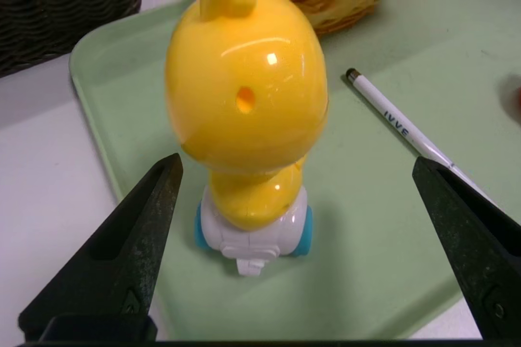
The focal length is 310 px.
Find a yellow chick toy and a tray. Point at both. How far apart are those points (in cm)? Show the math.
Yellow chick toy: pixel (246, 78), depth ≈ 7.0 cm
Tray: pixel (445, 52), depth ≈ 23.2 cm
Gap in the image plane ≈ 15.3 cm
Depth gap = 23.2 - 7.0 = 16.2 cm
Total distance = sqrt(gap in the image plane^2 + depth gap^2) = sqrt(15.3^2 + 16.2^2) = 22.3 cm
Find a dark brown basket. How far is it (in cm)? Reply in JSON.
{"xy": [21, 32], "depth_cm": 19.8}
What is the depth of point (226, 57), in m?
0.07
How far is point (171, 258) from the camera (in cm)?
16.3
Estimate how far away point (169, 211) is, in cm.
10.8
